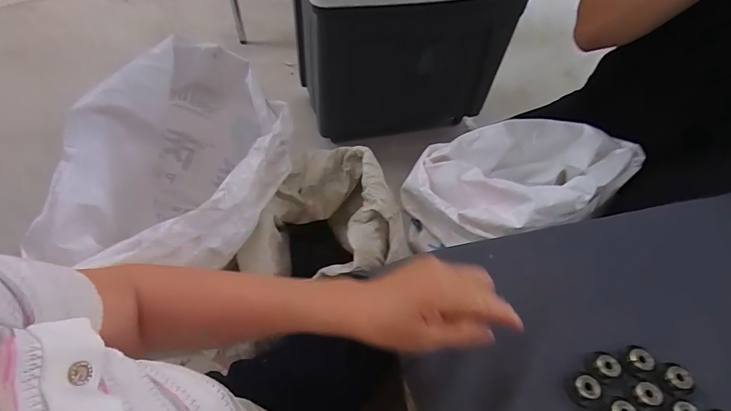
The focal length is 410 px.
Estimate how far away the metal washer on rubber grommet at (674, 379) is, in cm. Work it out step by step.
Endpoints: (659, 381), (695, 382)
Physical size ≈ 3.3 cm
Size in the image = √((695 - 659)² + (382 - 381)²) = 36 px
Depth = focal length × physical size / size in the image = 410 × 3.3 / 36 = 37.6 cm
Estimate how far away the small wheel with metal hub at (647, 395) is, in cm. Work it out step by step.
Endpoints: (631, 394), (663, 394)
Physical size ≈ 2.9 cm
Size in the image = 663 - 631 = 32 px
Depth = focal length × physical size / size in the image = 410 × 2.9 / 32 = 37.2 cm
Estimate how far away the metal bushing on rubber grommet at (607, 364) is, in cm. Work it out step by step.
Endpoints: (588, 367), (622, 367)
Physical size ≈ 3.2 cm
Size in the image = 622 - 588 = 34 px
Depth = focal length × physical size / size in the image = 410 × 3.2 / 34 = 38.6 cm
